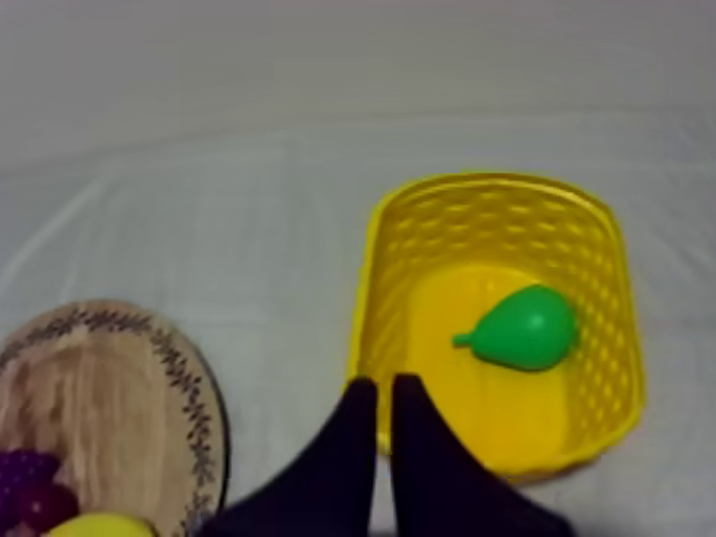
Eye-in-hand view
- the round wooden board located at <94, 393> range from camera: 43.9 cm.
- the yellow basket located at <477, 235> depth (from camera): 46.9 cm.
- the green pear located at <521, 338> grip opening: 7.4 cm.
